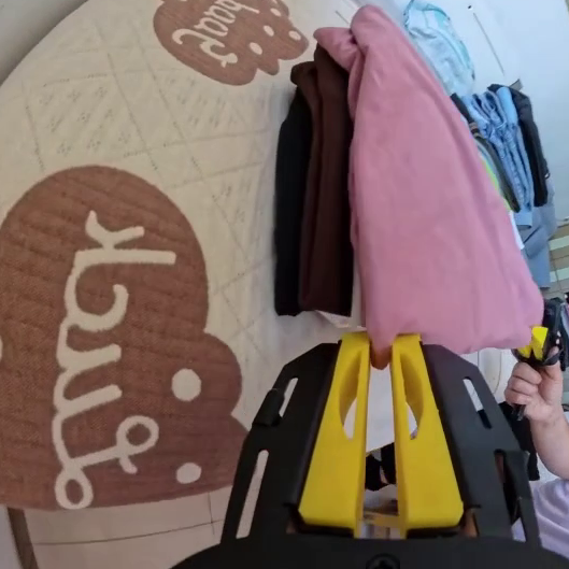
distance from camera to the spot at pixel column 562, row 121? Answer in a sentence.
The z-distance from the camera to the spot at pixel column 562, row 121 is 1730 mm.
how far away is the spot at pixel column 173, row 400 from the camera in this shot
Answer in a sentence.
Measured from the camera, the spot at pixel column 173, row 400 is 134 mm away.
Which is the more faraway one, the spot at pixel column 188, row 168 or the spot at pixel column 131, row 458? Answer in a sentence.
Between the spot at pixel column 188, row 168 and the spot at pixel column 131, row 458, the one lying at greater depth is the spot at pixel column 188, row 168.
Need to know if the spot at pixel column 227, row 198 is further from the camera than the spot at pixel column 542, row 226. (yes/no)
no
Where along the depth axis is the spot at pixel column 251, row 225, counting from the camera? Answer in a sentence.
The camera sees the spot at pixel column 251, row 225 at a depth of 189 mm.
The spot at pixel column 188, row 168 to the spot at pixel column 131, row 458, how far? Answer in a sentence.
The distance of the spot at pixel column 188, row 168 from the spot at pixel column 131, row 458 is about 149 mm.
